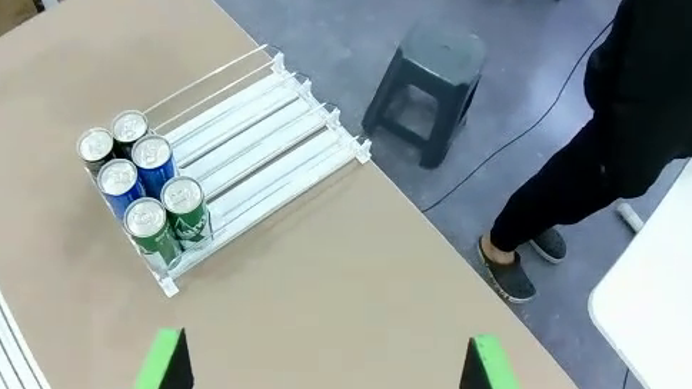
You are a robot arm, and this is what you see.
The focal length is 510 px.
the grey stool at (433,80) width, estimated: 11.7 inches.
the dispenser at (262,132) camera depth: 32.1 inches.
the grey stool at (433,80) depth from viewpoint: 60.7 inches.
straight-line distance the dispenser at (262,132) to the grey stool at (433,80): 35.3 inches.
